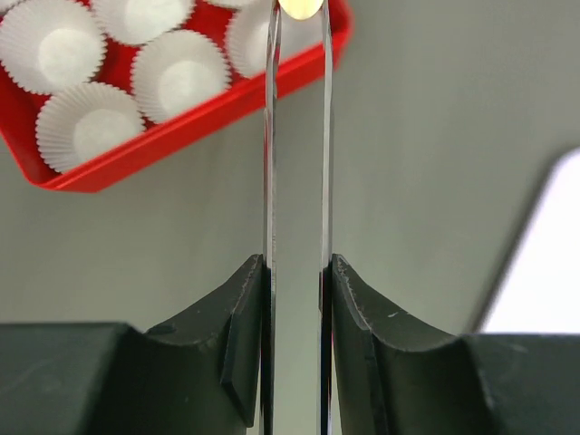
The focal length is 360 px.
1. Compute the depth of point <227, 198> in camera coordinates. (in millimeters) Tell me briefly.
About 301 mm.
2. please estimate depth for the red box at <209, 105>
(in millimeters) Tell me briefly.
Around 244 mm.
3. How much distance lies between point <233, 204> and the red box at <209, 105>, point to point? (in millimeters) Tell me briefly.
Approximately 88 mm.
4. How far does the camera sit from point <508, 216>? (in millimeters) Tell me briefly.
Close to 309 mm.
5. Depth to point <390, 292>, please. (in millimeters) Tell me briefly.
Estimated at 307 mm.
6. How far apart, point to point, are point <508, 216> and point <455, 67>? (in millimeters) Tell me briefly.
Best guess: 138 mm.
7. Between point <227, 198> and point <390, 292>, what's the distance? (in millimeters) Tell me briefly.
Estimated: 163 mm.
